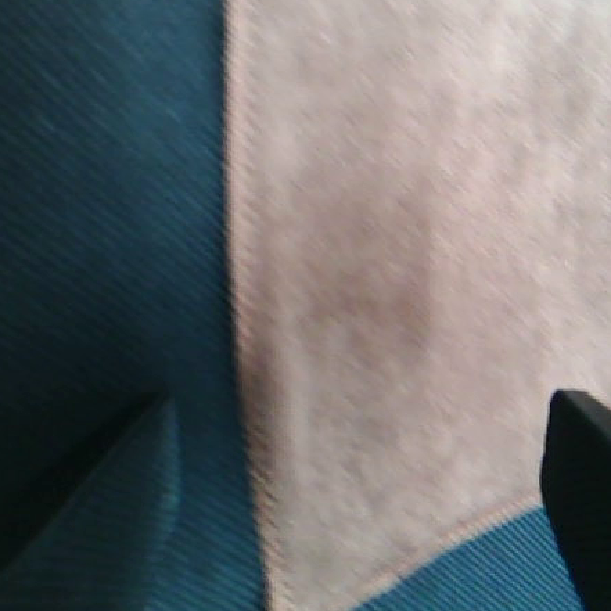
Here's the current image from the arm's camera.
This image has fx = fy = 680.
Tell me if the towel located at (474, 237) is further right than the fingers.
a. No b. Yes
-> b. Yes
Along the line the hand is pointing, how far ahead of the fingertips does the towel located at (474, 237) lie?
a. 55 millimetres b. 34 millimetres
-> a. 55 millimetres
